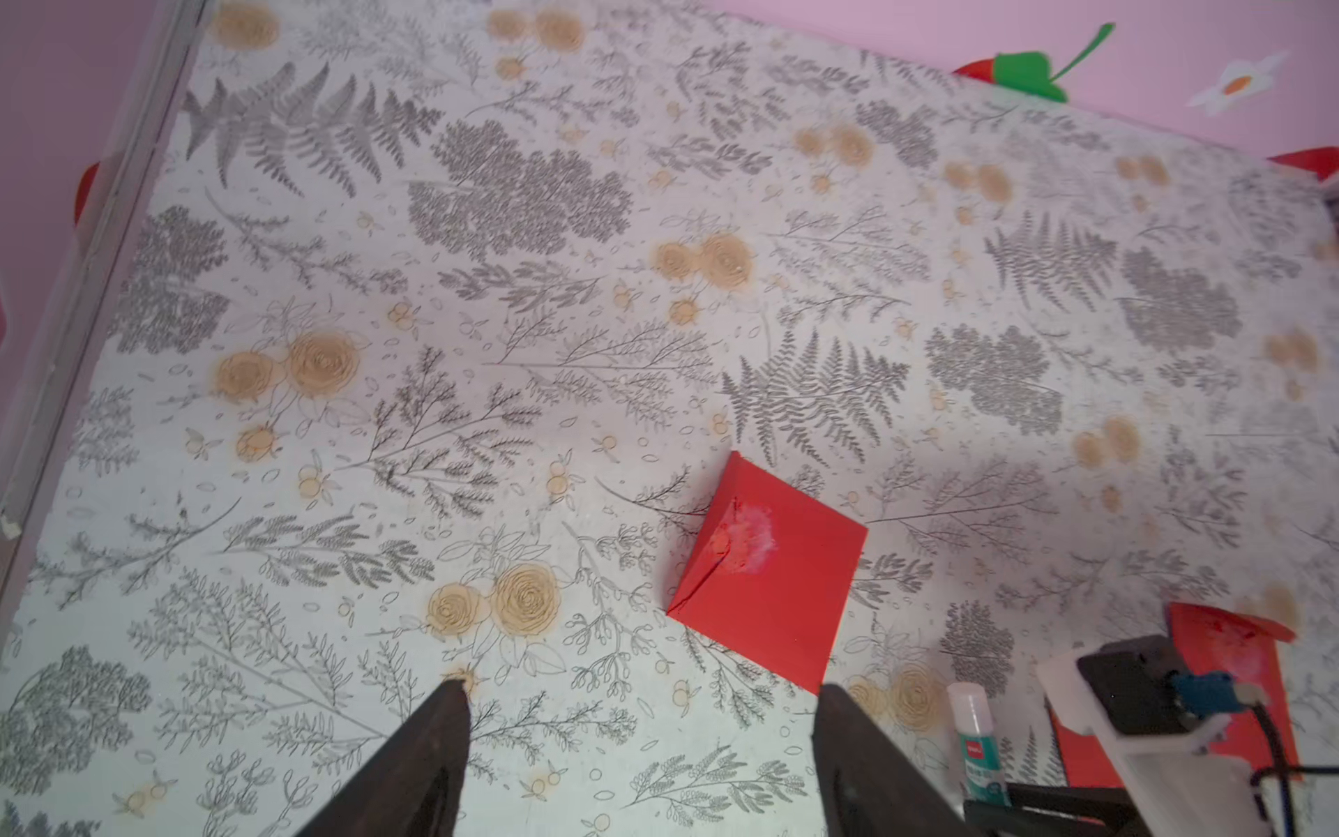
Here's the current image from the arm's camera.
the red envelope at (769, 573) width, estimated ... 10.5 centimetres.
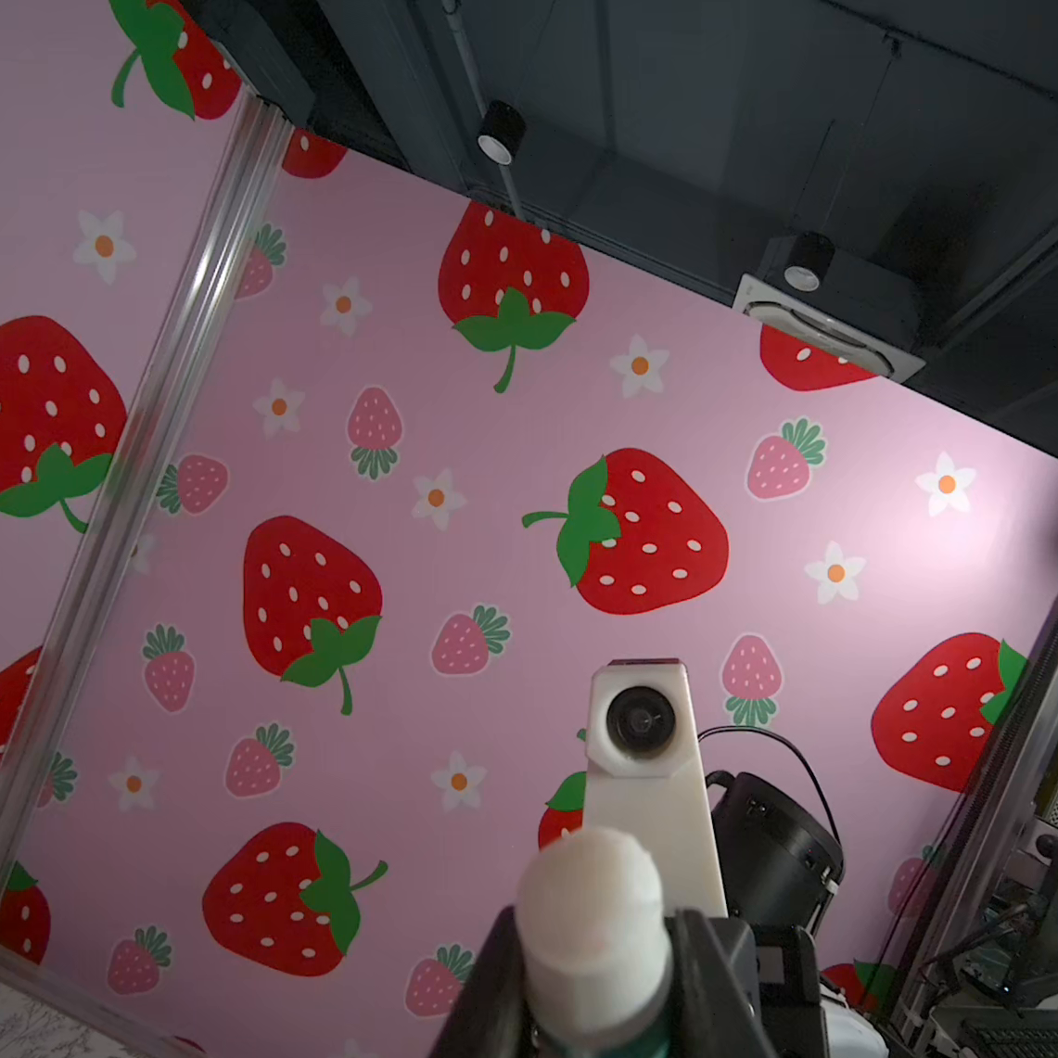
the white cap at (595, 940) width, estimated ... 1.6 centimetres.
